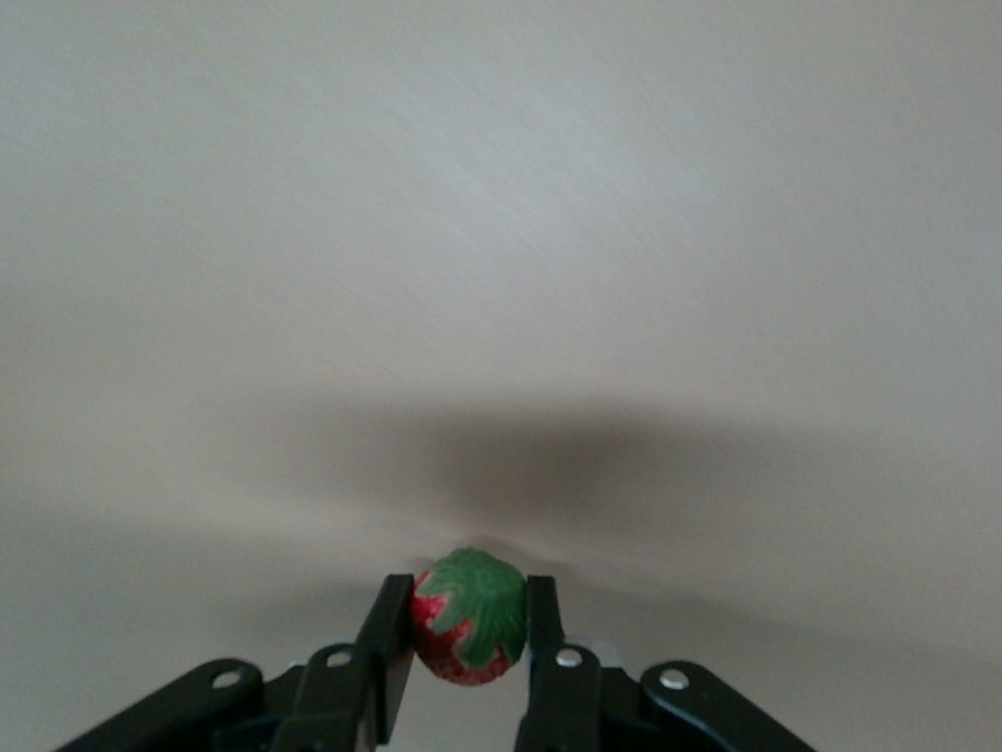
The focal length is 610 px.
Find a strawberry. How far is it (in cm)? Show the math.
Position in the image: (467, 602)
Edge pixels: (468, 549), (468, 685)
Size in the image = 685 − 549 = 136 px
Real size ≈ 3.1 cm
Depth = focal length × real size / size in the image = 610 × 3.1 / 136 = 13.9 cm
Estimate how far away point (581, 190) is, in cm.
16.2
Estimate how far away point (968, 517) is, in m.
0.165
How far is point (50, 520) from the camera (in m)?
0.186
